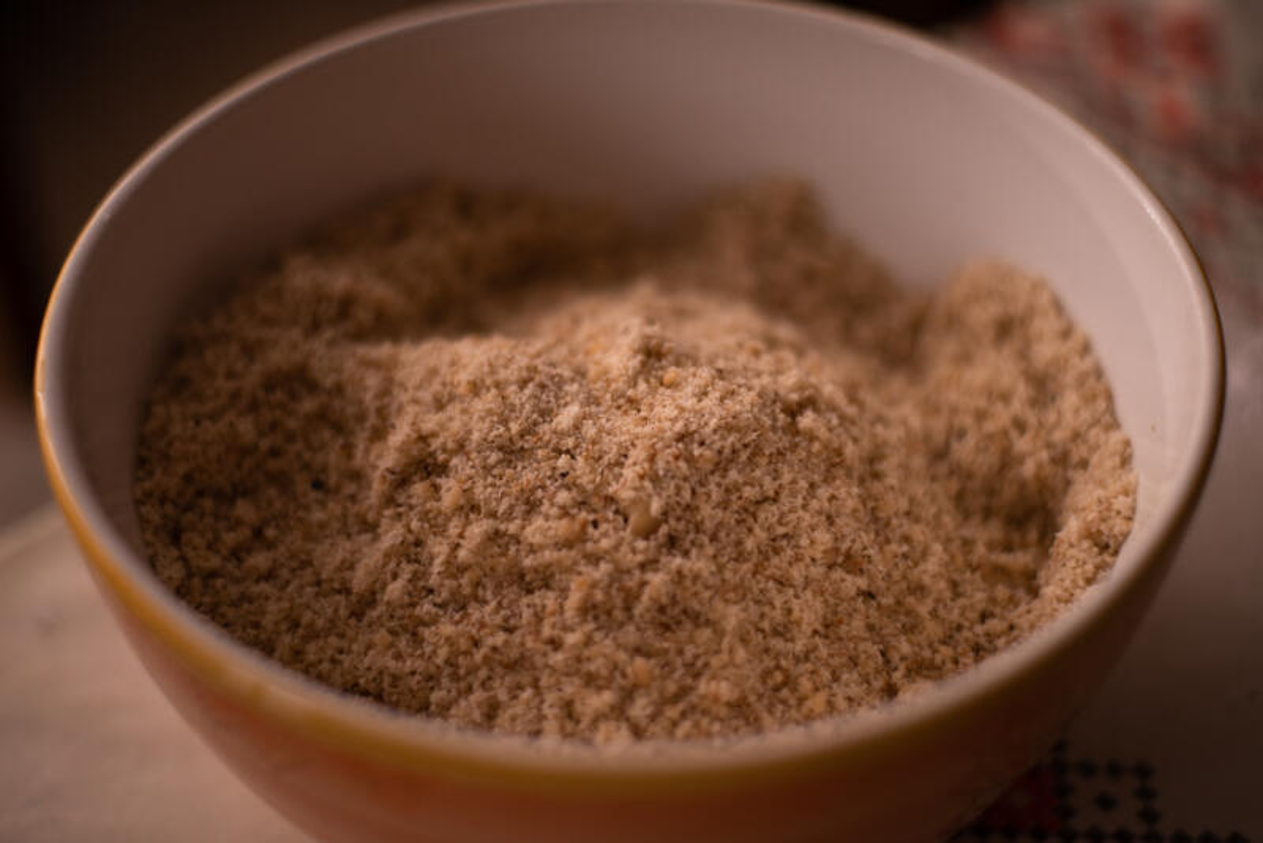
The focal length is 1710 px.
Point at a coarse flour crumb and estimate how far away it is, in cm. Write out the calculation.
Position in the image: (625, 464)
Opposite edges: (144, 457), (1131, 472)
Span in the image = √((1131 − 144)² + (472 − 457)²) = 987 px
Real span ≈ 17.0 cm
Distance = focal length × real span ÷ span in the image = 1710 × 17.0 ÷ 987 = 29.5 cm
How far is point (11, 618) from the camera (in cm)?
32.2
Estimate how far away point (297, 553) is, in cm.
29.1
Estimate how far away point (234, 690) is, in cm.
23.1
